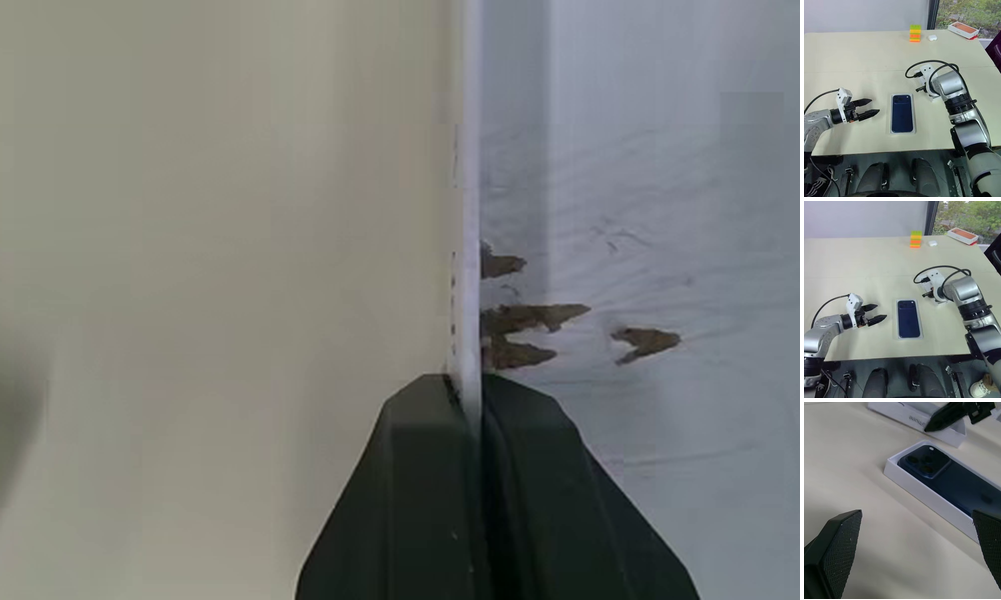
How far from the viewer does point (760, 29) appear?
116mm

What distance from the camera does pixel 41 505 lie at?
103 mm

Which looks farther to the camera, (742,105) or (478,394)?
(742,105)

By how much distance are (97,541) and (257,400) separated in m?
0.029

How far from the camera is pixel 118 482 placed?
0.104 m

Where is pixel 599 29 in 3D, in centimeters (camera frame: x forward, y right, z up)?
(11.1, 2.7, 3.7)

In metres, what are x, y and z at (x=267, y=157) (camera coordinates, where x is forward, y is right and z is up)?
(0.108, -0.018, 0.019)

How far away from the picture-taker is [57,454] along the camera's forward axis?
0.342 feet

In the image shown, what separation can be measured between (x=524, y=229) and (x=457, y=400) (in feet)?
0.107

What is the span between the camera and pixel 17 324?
106 mm

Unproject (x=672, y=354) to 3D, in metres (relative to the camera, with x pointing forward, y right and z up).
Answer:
(0.109, 0.038, -0.008)

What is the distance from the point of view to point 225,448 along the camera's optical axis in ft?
0.344

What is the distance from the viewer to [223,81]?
11.0 cm

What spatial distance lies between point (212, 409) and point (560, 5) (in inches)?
2.86

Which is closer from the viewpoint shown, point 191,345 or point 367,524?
point 367,524

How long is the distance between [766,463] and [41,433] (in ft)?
0.328

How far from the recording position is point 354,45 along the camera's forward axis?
0.359 ft

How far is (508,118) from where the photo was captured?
0.359 feet

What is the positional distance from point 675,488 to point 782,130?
0.054 metres

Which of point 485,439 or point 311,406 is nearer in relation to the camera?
point 485,439
